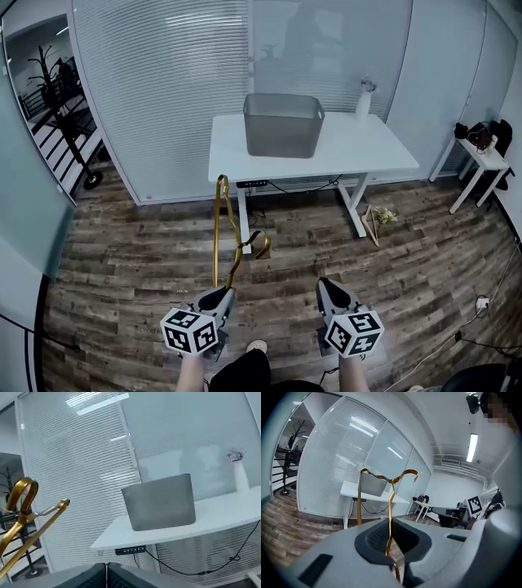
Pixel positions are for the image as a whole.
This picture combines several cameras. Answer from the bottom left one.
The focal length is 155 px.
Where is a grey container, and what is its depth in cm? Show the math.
Pixel: (158, 502)
Opposite edges: (126, 508), (192, 498)
Size in pixels = √((192 - 126)² + (508 - 498)²) = 67 px
Actual size ≈ 32.2 cm
Depth = focal length · actual size / size in pixels = 155 · 32.2 / 67 = 74.5 cm
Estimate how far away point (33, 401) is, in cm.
150.4
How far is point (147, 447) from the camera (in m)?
1.20
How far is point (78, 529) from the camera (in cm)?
138.6
